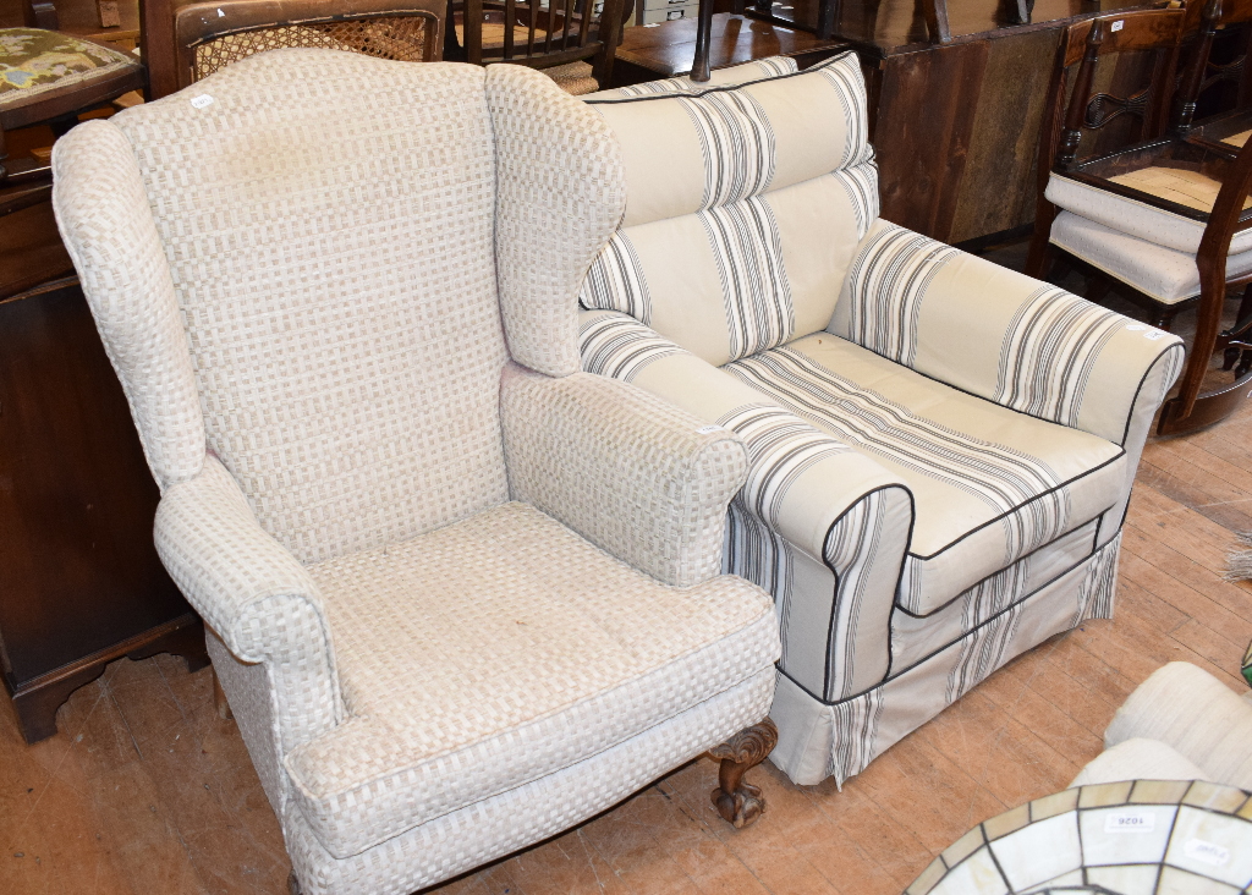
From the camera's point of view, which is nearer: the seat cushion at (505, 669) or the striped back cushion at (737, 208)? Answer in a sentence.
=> That would be the seat cushion.
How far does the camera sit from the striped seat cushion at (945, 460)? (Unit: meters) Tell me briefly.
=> 2.33 m from the camera.
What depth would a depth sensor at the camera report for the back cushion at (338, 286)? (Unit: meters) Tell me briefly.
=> Around 2.08 m.
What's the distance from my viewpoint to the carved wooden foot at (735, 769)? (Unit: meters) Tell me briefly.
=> Somewhere near 2.19 m.
